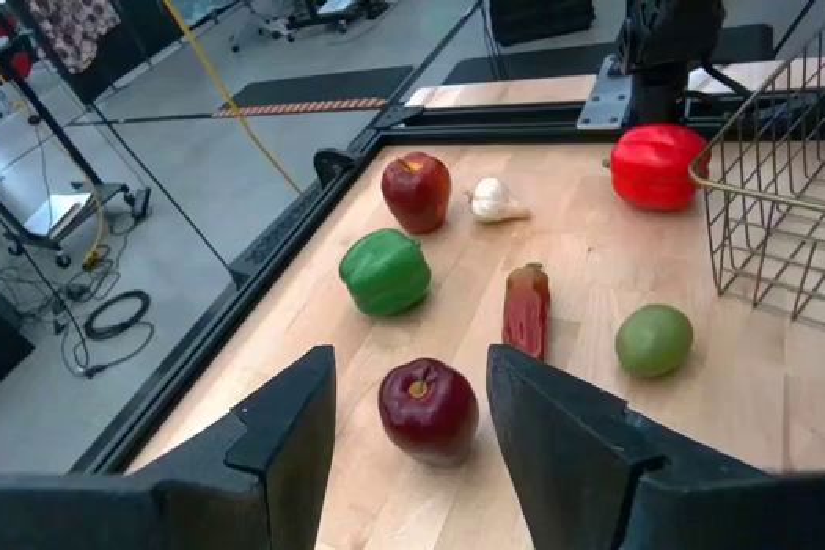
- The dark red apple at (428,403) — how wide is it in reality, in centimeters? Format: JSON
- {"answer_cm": 7.0}
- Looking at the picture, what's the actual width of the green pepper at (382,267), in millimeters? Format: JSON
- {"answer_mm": 77}
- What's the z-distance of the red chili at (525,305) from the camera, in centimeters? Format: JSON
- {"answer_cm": 43.6}
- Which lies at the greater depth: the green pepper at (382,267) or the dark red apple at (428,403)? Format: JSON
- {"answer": "green pepper"}
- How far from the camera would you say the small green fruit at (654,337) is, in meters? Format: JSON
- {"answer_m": 0.369}
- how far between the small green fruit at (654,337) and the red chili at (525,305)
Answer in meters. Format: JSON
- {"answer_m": 0.102}
